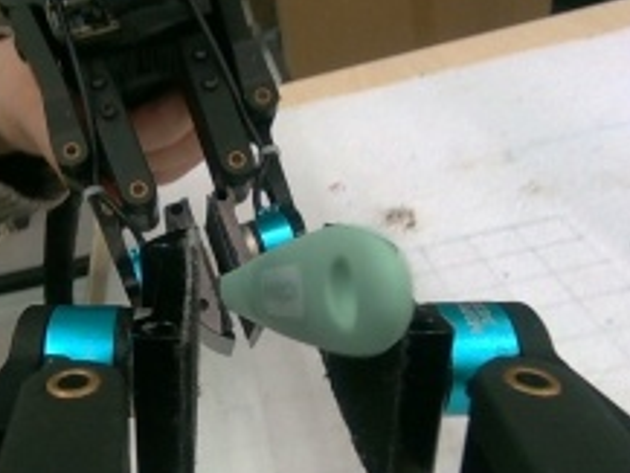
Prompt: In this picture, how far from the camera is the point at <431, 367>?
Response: Around 3.2 inches.

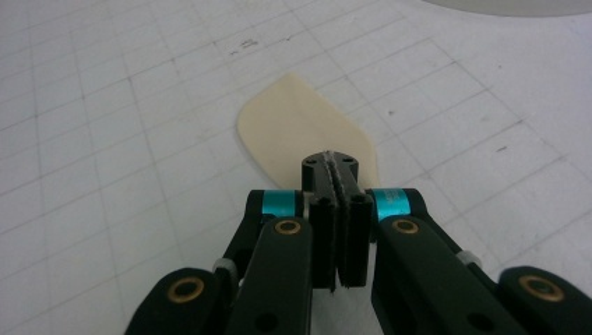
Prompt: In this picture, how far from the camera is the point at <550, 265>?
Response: Around 3.8 inches.

